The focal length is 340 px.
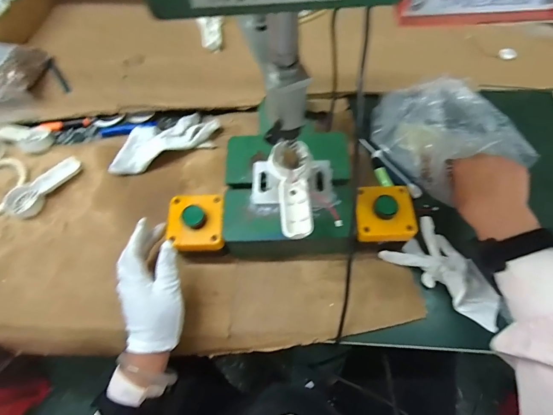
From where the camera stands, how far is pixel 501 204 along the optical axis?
350mm

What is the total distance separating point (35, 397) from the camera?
3.287 ft

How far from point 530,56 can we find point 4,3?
0.91 meters

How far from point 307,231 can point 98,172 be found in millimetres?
347

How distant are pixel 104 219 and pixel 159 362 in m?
0.22

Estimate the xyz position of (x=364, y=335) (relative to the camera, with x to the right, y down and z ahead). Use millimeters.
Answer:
(106, 154, 403)

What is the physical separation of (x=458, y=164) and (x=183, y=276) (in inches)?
14.51

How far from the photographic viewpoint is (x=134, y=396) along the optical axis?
0.35 metres

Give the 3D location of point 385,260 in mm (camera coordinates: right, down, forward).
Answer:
(141, 68, 432)

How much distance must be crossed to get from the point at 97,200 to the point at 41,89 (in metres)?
0.24

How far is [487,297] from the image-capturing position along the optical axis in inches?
15.76

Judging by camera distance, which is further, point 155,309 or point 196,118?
point 196,118

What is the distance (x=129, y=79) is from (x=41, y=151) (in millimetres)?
186

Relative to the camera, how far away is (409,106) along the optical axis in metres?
0.51

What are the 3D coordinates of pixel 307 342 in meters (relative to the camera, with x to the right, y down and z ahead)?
(0.038, 0.163, 0.406)

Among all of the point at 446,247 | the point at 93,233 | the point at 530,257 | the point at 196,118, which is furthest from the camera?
the point at 196,118

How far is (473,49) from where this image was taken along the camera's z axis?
0.60 metres

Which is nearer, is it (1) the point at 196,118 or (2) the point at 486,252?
(2) the point at 486,252

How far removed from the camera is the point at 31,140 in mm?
533

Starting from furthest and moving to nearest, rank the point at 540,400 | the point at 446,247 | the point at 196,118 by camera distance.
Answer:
1. the point at 196,118
2. the point at 446,247
3. the point at 540,400

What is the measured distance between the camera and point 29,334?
43.3 centimetres

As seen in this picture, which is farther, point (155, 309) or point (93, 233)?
point (93, 233)

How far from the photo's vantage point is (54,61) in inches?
24.20
